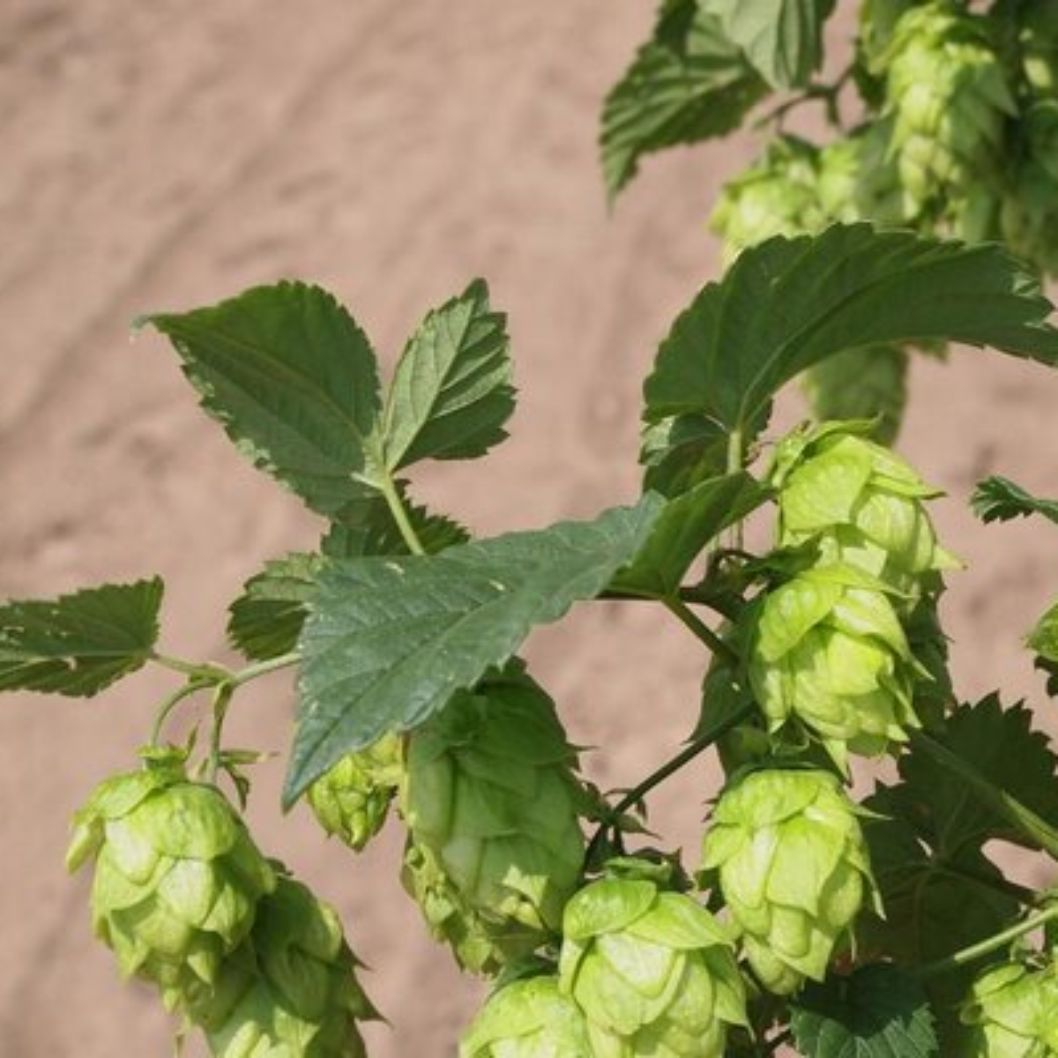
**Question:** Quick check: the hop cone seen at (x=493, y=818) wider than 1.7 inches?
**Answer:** no

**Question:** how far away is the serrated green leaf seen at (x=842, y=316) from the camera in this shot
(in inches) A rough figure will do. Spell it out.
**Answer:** twenty-one inches

